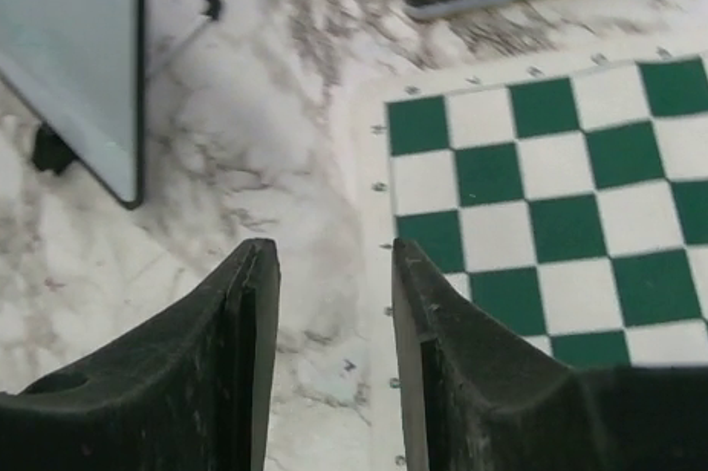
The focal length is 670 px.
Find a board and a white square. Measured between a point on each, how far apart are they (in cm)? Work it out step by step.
Board: at (612, 178), depth ≈ 36.2 cm
White square: at (638, 213), depth ≈ 35.1 cm
Gap across the image ≈ 2.1 cm
Depth gap = 36.2 − 35.1 = 1.1 cm
Straight-line distance = √(gap across the image² + depth gap²) = √(2.1² + 1.1²) = 2.4 cm
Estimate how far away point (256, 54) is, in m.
0.452
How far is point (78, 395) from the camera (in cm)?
6.4
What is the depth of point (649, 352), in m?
0.323
